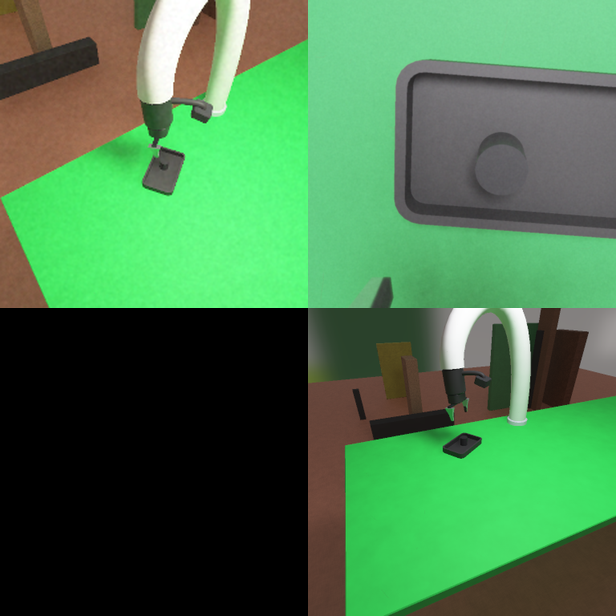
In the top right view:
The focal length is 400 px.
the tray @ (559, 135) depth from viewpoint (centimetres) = 23.1
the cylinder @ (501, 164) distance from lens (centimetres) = 20.6
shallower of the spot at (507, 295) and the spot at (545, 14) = spot at (545, 14)
